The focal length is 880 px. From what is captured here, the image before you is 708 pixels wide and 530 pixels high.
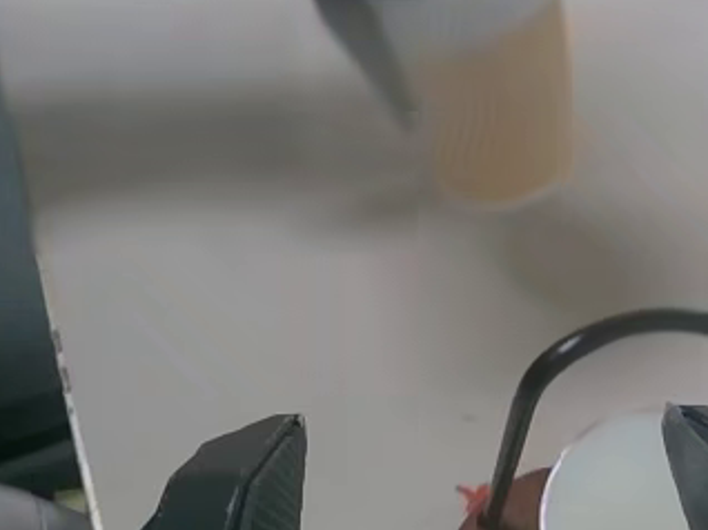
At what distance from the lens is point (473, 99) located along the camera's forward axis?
311mm

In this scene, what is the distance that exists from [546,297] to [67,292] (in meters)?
0.20

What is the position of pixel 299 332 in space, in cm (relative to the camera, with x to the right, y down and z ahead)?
(-2.2, 2.8, 35.6)

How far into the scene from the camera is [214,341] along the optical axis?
0.36m

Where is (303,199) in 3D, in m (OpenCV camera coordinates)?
(-0.021, -0.028, 0.392)

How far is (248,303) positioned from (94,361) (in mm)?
65

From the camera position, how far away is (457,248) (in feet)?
1.22

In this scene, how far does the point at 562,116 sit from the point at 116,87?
0.22m

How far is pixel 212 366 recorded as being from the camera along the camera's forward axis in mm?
351

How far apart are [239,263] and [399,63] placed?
11.7 cm

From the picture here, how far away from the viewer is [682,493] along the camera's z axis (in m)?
0.09

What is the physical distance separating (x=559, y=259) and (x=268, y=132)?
0.15 metres

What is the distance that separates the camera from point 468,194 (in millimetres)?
336

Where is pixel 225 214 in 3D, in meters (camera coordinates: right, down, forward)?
(-0.055, -0.021, 0.392)

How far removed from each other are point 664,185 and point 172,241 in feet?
0.71

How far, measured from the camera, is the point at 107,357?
357mm

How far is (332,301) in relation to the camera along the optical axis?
0.36 m

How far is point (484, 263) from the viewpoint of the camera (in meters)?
0.37
